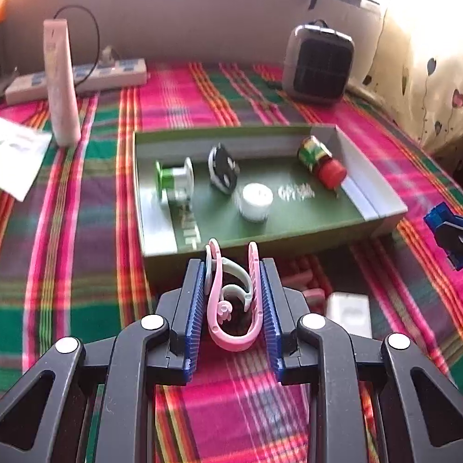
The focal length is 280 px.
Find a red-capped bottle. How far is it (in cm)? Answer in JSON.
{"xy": [322, 162], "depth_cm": 28.5}
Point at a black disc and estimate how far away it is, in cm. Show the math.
Location: (223, 169)
Edges: (209, 153), (235, 189)
Apparent size = sqrt((235 - 209)^2 + (189 - 153)^2) = 44 px
Physical size: about 4.2 cm
Depth = focal length * physical size / apparent size = 280 * 4.2 / 44 = 26.7 cm
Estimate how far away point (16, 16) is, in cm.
40.1
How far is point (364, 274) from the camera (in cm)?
22.0
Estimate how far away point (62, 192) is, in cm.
24.1
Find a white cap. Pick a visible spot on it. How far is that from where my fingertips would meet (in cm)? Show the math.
Where the fingertips would meet: pixel (228, 268), depth: about 13.1 cm
White cap: pixel (256, 200), depth: about 23.7 cm
Ahead = object depth - fingertip depth = 23.7 - 13.1 = 10.6 cm
Right of the fingertips: about 2.3 cm
Down from the fingertips: about -2.9 cm
Distance = sqrt(ahead^2 + right^2 + down^2) = sqrt(10.6^2 + 2.3^2 + (-2.9)^2) = 11.2 cm
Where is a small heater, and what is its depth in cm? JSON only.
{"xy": [320, 63], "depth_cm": 41.6}
